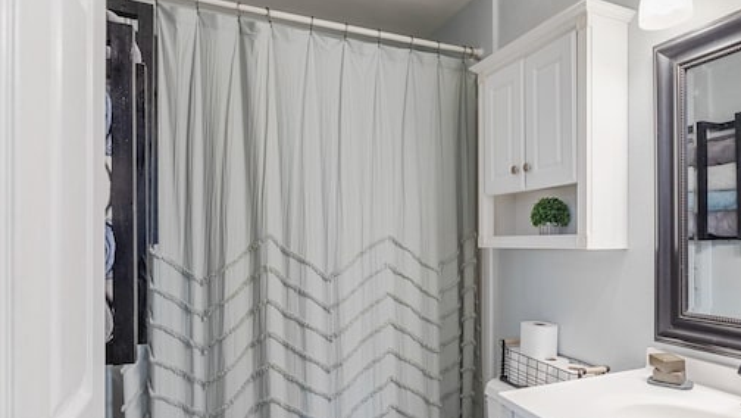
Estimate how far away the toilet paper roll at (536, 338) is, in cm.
179.4
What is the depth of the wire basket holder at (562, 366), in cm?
174.3
